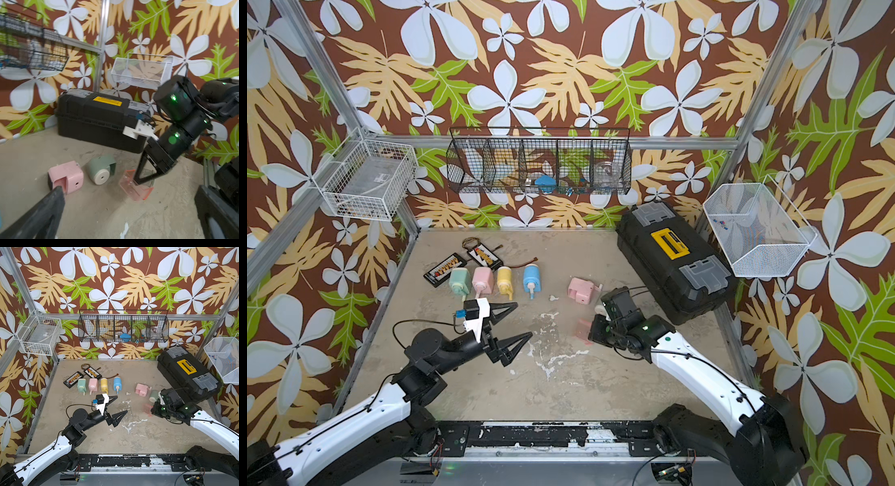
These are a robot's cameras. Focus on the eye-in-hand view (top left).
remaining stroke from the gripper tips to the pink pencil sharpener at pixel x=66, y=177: 19 cm
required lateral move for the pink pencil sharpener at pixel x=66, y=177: left
